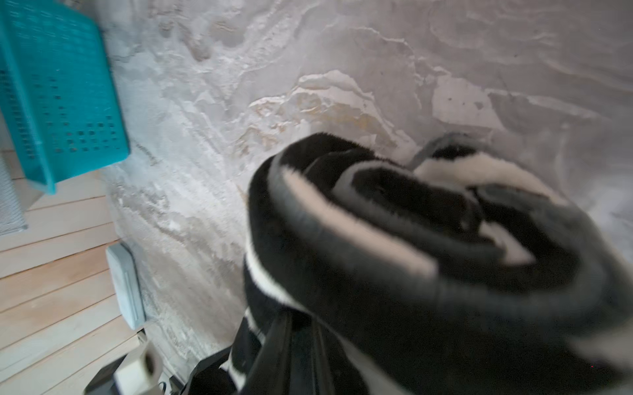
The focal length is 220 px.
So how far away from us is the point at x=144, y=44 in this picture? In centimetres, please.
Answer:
roughly 27.7 cm
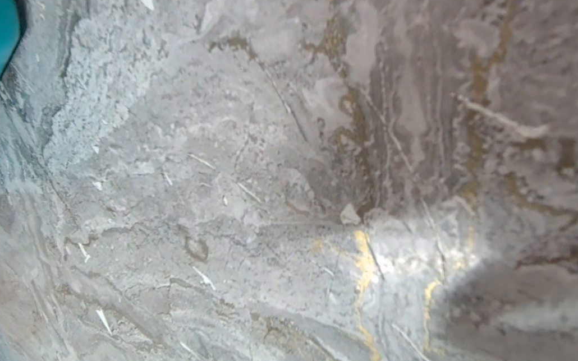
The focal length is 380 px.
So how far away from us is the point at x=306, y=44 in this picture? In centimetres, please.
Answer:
roughly 9.0 cm
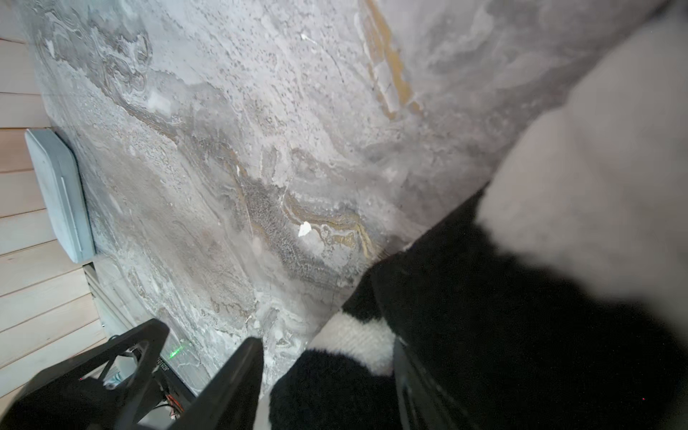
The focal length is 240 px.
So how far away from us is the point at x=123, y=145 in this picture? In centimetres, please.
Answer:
roughly 24.3 cm
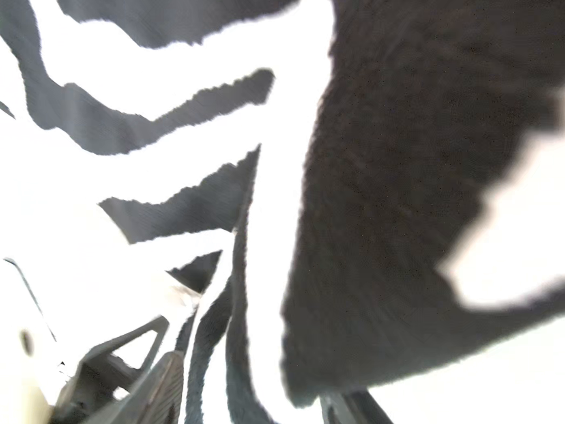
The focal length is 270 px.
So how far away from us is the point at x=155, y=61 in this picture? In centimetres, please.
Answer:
roughly 17.0 cm
